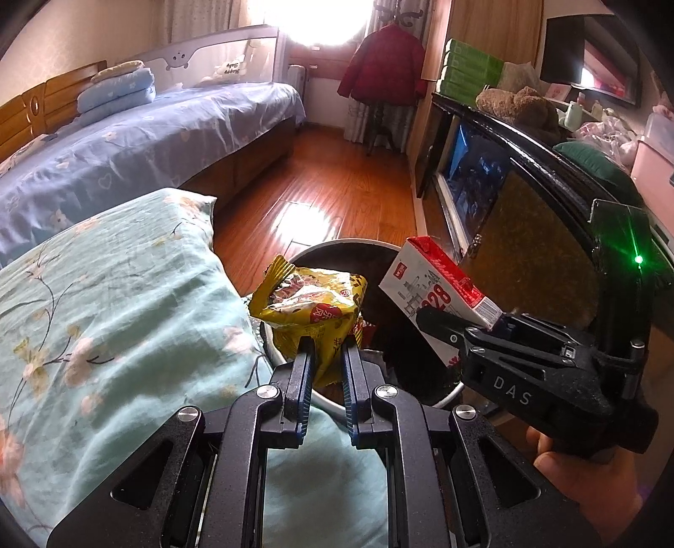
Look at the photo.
Query: Which object, the carton near (438, 295) or the dark cabinet near (527, 202), has more distance to the camera? Tell me briefly.
Result: The dark cabinet, I'd say.
Query: 60 cm: is the round black trash bin near (333, 249) farther than that from the camera?
Result: No.
Query: Hey, which is nearer the camera, the crumpled yellow snack wrapper near (314, 312) or the teal floral quilt near (105, 316)? Tell me briefly.
Result: the crumpled yellow snack wrapper
Query: How far does the blue bed near (148, 143) sit from the teal floral quilt near (105, 316)? Tell me briefly.
Result: Close to 56.2 cm.
Query: Estimate the camera's range to the blue bed near (148, 143). Tell me briefly.
Result: Maybe 48.6 cm.
Query: What distance is the surface at (490, 187) from the camera at? Tell me briefly.
Result: Roughly 51.4 cm from the viewpoint.
Query: Find the distance between the surface at (344, 428) and the camera. Answer in a sentence.
Result: That's 15.1 cm.
Query: Tell me the distance between the camera and the surface at (338, 245). Answer in a sentence.
Result: It's 28.6 cm away.
